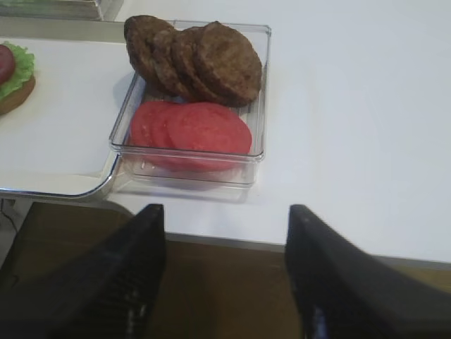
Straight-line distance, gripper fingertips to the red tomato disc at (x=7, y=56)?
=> Looks like 39.0 cm.
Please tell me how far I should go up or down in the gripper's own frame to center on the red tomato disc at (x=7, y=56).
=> Move the gripper 3.8 cm up.
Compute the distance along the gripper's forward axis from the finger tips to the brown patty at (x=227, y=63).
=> 26.7 cm from the fingertips.
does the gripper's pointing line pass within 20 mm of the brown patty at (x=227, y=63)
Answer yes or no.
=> No.
